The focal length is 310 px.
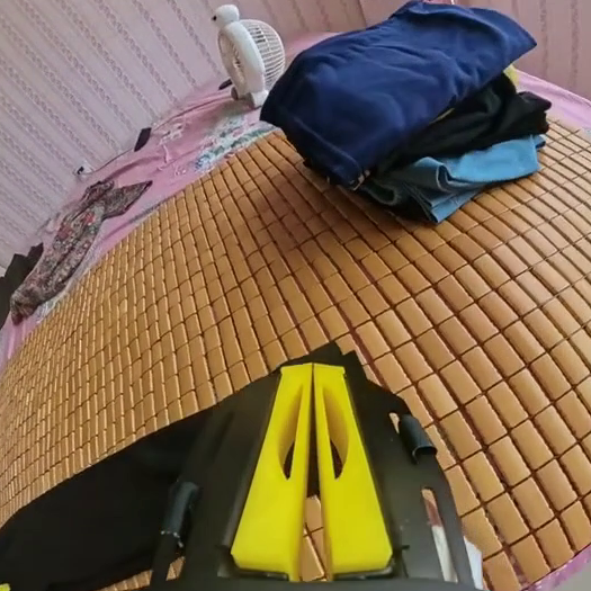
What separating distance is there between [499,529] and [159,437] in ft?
1.107

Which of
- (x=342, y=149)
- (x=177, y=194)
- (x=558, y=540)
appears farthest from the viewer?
(x=177, y=194)

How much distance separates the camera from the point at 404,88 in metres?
0.262

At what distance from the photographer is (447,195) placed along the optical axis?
0.302m

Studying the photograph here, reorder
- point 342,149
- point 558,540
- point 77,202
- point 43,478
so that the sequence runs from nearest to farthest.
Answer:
point 558,540 < point 342,149 < point 43,478 < point 77,202

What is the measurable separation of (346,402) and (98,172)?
5.069 feet

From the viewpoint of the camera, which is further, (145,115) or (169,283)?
(145,115)

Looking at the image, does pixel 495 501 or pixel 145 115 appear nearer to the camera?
pixel 495 501

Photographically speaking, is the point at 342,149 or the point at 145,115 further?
the point at 145,115

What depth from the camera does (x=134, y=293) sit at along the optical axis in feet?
1.631

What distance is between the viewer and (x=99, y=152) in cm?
134.7

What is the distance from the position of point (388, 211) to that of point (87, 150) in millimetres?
1614

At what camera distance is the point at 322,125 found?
28.6 cm

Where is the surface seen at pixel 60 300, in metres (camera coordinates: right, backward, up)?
(-0.592, -0.677, 0.017)

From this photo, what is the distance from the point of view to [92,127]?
1.263 m

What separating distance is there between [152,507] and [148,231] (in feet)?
1.677

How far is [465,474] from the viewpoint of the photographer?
17.8cm

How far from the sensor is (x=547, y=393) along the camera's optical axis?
0.182 m

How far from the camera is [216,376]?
0.323m

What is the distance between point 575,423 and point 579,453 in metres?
0.022

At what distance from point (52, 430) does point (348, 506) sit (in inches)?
23.69

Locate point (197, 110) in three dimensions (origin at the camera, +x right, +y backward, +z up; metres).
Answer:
(-0.346, -1.018, 0.666)

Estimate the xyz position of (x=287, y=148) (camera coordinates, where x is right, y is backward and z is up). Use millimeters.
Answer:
(-16, -545, 266)
